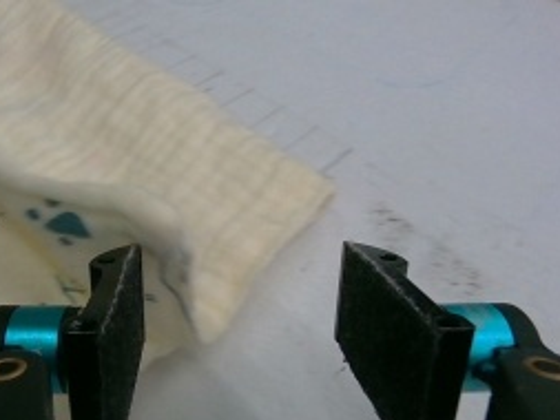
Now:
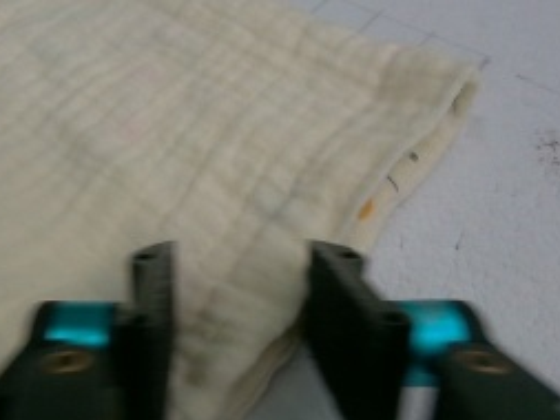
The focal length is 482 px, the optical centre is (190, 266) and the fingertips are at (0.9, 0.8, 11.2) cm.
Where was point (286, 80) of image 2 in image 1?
[200, 164]
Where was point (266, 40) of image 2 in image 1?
[187, 128]
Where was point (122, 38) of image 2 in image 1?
[79, 125]
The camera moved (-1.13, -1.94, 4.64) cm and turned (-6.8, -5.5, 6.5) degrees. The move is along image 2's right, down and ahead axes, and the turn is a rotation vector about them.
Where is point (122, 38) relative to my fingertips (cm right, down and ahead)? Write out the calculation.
Same point in image 1: (79, 125)
Lens distortion: too large to triangulate
Estimated depth ≈ 16.5 cm
Right of the camera = (x − centre x) × depth ÷ focal length = (122 − 190) × 16.5 ÷ 482 = -2.3 cm
Down from the camera = (y − centre y) × depth ÷ focal length = (38 − 266) × 16.5 ÷ 482 = -7.8 cm
Offset = (right, down, depth) − fingertips = (-2.3, -7.8, 16.5) − (0.9, 0.8, 11.2) = (-3.2, -8.6, 5.3) cm
Would closing now pinch that exact spot? no
